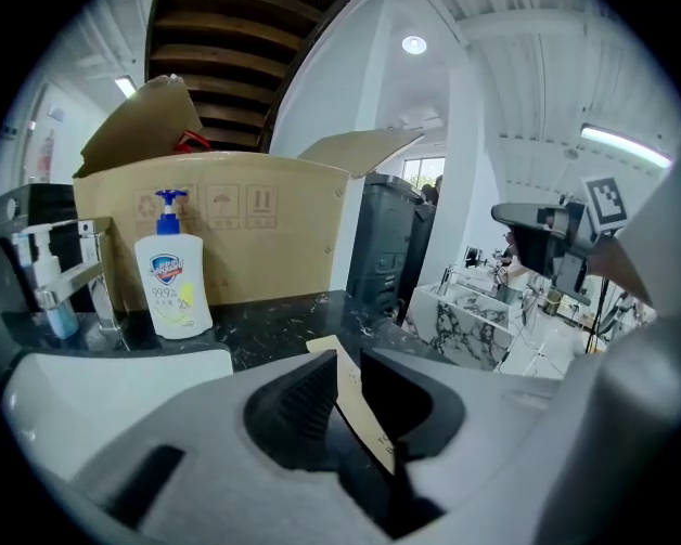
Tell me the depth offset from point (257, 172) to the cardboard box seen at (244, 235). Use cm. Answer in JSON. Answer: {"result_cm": 3.6}
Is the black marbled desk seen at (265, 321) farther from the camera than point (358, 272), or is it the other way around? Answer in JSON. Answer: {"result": "point (358, 272)"}
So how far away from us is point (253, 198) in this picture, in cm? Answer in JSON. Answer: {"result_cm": 22.3}
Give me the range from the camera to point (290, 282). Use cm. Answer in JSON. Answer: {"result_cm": 34.1}
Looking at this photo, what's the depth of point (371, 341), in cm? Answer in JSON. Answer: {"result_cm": 25.8}
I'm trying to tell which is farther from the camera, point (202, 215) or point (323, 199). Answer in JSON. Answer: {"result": "point (323, 199)"}
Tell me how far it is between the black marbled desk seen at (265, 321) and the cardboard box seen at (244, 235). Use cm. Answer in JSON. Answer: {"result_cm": 14.8}
